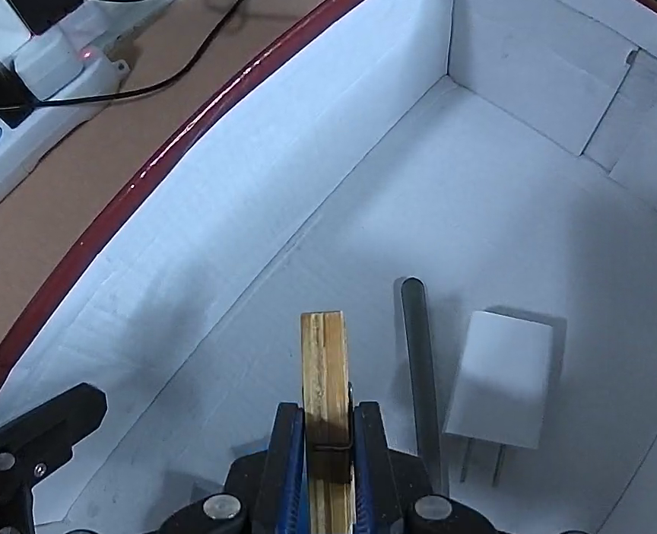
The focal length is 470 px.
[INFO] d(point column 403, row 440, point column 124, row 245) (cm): 12
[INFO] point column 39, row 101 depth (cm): 23
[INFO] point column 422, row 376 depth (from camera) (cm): 18
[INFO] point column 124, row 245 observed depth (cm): 12
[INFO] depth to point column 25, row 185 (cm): 25
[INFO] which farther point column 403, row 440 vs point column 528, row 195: point column 528, row 195
